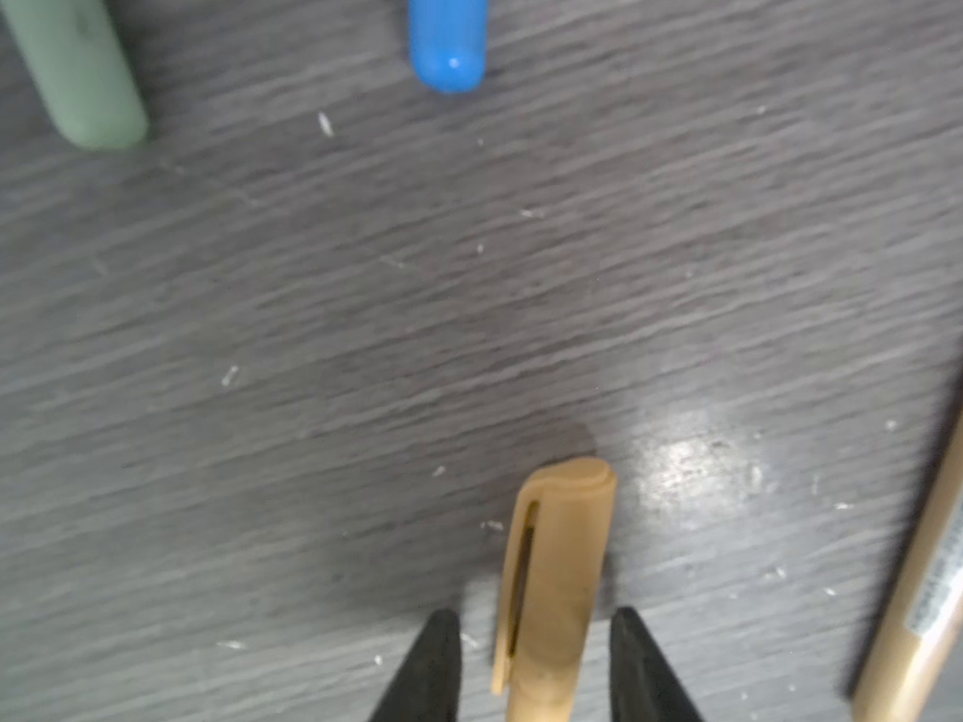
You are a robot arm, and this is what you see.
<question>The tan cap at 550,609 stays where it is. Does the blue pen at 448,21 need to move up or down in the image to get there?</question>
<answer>down</answer>
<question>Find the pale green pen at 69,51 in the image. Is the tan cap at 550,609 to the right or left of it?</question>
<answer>right</answer>
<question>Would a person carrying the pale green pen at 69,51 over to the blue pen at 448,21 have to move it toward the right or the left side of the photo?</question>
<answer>right</answer>
